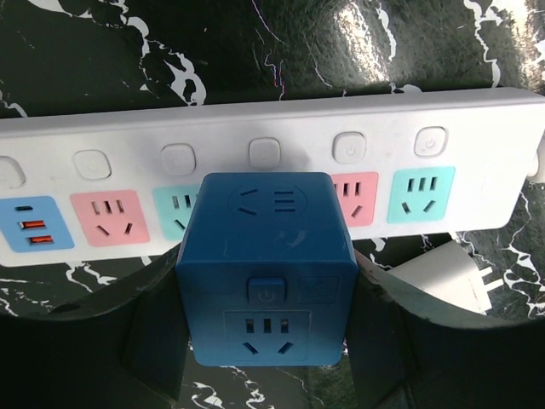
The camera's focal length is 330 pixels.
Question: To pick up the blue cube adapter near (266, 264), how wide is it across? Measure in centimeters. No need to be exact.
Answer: 6

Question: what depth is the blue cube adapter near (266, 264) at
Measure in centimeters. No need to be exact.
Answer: 10

